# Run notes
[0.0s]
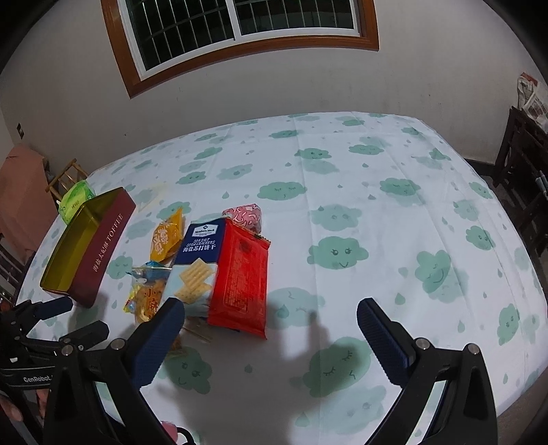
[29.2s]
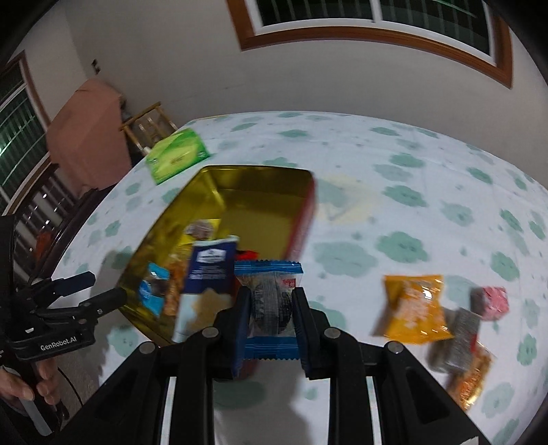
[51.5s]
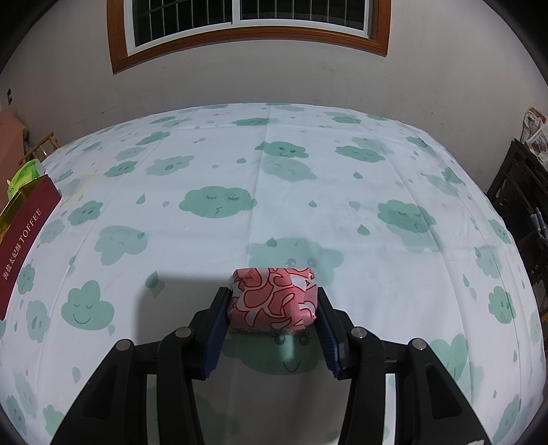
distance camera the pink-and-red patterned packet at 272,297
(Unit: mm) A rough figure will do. 99 millimeters.
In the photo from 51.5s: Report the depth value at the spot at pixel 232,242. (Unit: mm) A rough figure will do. 155 millimeters.
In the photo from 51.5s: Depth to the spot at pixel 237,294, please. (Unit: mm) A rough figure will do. 103 millimeters.
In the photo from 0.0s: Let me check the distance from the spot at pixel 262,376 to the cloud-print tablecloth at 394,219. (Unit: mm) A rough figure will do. 235 millimeters.
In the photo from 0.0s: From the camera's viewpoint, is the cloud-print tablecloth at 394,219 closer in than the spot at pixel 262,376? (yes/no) No.
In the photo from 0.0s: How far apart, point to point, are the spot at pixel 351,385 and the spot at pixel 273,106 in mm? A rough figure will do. 1258 millimeters.
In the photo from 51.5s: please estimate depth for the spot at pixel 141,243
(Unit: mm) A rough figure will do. 154 millimeters.
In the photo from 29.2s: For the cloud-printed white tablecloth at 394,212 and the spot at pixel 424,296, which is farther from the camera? The cloud-printed white tablecloth at 394,212.
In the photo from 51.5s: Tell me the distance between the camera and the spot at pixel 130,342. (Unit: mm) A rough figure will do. 61 millimeters.
